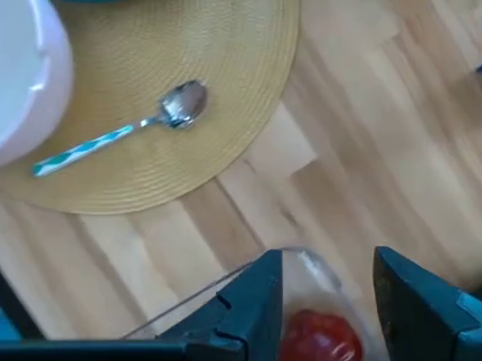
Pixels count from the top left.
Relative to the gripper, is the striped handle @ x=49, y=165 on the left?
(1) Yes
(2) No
1

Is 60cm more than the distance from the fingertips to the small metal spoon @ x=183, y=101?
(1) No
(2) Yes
2

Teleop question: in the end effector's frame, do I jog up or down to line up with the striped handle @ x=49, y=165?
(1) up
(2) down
2

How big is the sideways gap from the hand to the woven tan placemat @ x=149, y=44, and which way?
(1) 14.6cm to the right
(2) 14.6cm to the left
2

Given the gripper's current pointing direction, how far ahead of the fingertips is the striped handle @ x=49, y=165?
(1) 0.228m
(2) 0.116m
1

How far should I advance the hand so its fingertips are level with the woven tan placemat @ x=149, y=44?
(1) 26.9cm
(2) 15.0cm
1

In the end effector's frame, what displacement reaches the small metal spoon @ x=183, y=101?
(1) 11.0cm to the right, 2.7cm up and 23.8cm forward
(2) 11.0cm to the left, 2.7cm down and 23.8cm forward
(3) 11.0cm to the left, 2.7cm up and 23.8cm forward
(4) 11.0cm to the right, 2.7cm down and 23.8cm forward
3

